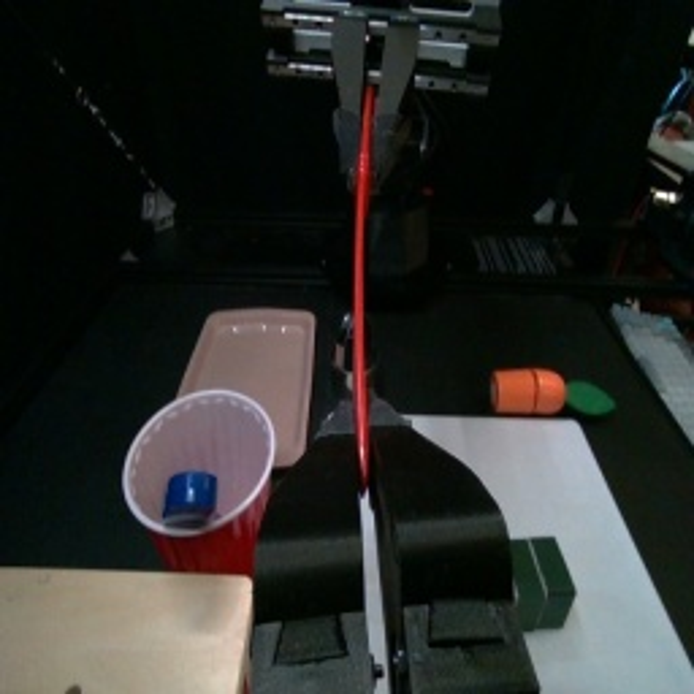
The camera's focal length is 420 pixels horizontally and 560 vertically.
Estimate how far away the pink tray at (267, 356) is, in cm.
46.4
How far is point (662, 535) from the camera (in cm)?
34.3
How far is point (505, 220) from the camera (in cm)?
71.9
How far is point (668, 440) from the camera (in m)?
0.411
